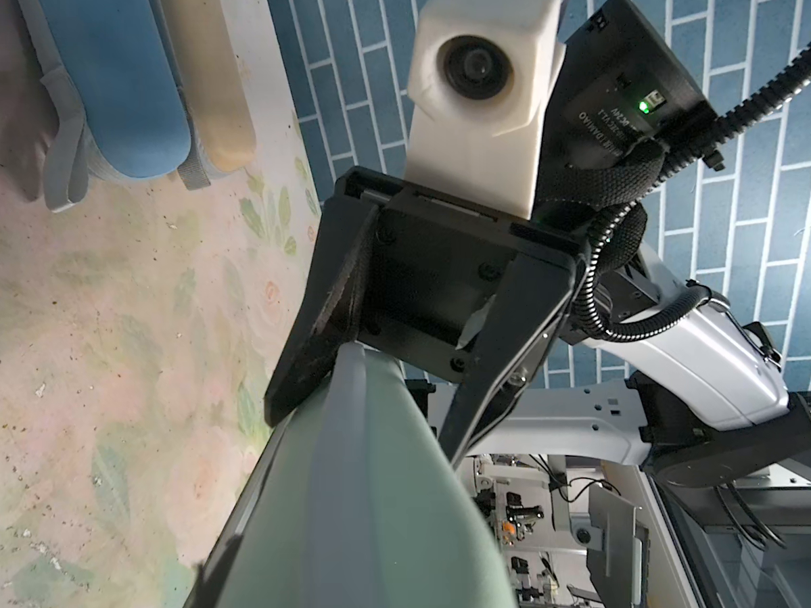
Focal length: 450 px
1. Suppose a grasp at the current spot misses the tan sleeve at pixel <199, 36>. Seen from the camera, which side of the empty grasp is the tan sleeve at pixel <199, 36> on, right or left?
Left
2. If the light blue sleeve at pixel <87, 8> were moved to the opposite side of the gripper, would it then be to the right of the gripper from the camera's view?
Yes
